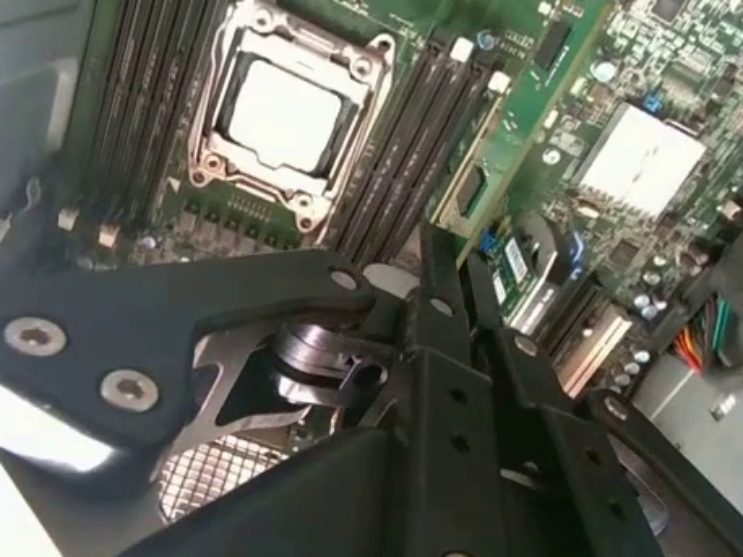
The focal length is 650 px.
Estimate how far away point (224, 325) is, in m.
0.093
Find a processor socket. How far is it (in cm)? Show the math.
Location: (292, 101)
Edges: (246, 189), (319, 28)
Size in pixels = √((319 - 246)² + (189 - 28)²) = 177 px
Actual size ≈ 8.2 cm
Depth = focal length · actual size / size in pixels = 650 · 8.2 / 177 = 30.1 cm
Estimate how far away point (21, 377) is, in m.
0.069
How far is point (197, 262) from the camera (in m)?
0.101
